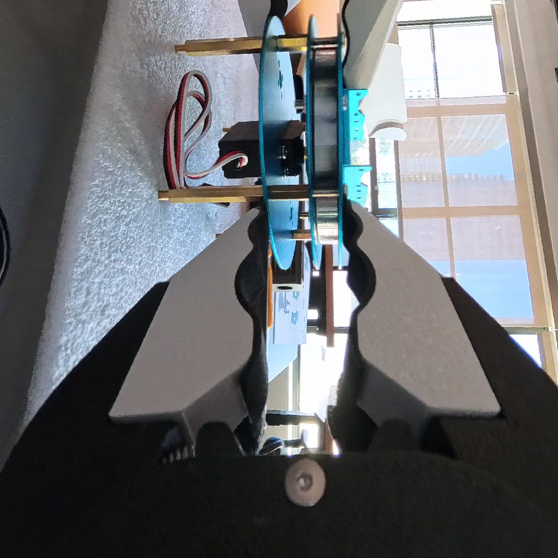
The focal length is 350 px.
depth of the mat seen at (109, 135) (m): 0.11
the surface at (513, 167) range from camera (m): 3.45
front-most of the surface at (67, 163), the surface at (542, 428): surface at (542, 428)
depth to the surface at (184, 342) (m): 0.08
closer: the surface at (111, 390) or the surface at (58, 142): surface at (111, 390)
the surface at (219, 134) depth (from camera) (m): 0.22
